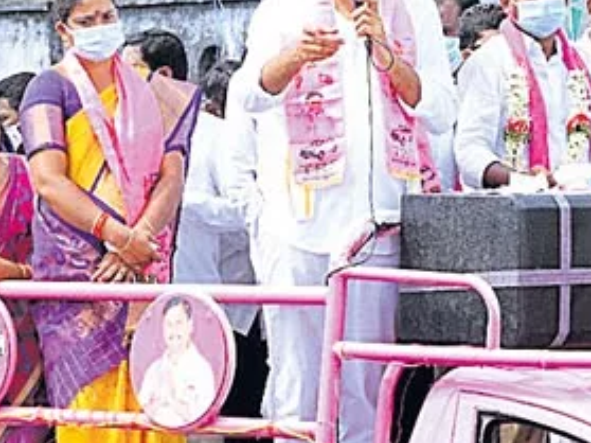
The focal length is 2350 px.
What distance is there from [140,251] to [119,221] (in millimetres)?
101

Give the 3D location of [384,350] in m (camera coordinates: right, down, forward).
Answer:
(0.21, 0.30, 5.45)

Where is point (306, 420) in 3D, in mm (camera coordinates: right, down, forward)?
(28, 518, 6122)

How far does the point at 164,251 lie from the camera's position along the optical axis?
656 centimetres

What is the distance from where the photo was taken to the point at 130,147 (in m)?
6.49

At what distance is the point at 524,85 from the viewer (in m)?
6.61

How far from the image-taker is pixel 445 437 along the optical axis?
5409 millimetres

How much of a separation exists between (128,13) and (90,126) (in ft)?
14.8

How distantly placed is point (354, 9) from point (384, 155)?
40 cm

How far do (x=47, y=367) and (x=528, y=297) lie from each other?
4.83ft

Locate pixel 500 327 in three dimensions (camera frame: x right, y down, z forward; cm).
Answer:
(48, 25, 552)

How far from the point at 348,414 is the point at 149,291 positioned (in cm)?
60

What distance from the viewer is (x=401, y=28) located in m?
6.39

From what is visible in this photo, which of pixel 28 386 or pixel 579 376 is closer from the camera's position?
pixel 579 376

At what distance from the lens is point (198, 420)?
5713 millimetres

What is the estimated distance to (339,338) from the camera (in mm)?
5617

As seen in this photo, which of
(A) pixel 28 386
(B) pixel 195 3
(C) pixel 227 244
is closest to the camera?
(A) pixel 28 386

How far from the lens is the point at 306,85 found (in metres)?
6.23

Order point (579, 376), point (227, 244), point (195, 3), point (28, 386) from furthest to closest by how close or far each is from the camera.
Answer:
point (195, 3) → point (227, 244) → point (28, 386) → point (579, 376)

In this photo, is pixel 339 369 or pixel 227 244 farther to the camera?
pixel 227 244

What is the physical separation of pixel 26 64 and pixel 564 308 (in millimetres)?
6160

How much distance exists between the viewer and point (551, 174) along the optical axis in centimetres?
635
